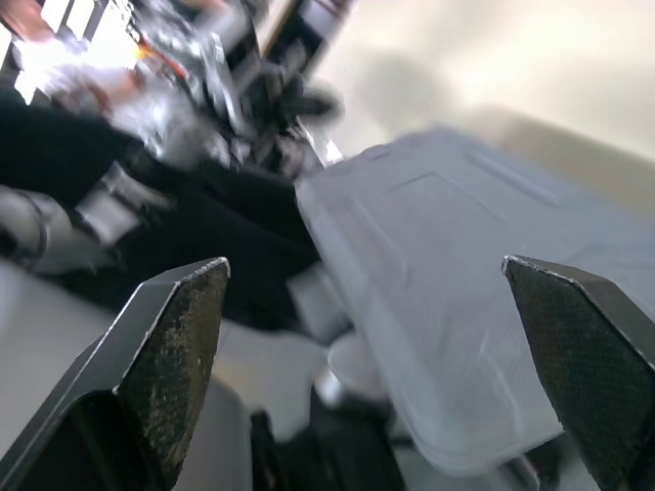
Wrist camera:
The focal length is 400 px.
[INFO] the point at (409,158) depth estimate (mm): 311
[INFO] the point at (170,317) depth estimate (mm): 68
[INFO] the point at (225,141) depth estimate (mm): 399
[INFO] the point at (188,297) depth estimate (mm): 76
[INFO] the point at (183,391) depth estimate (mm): 72
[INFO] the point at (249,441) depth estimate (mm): 303
